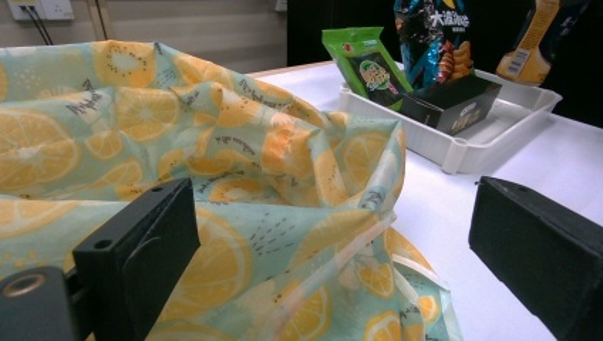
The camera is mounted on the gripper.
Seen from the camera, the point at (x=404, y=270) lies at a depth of 8.6 in.
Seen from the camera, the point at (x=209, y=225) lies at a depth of 3.7 in.
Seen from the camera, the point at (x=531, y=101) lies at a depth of 19.8 in.
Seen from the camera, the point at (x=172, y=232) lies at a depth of 2.9 in.
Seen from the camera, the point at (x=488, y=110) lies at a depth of 17.8 in.
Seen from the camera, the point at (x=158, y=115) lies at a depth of 9.1 in.
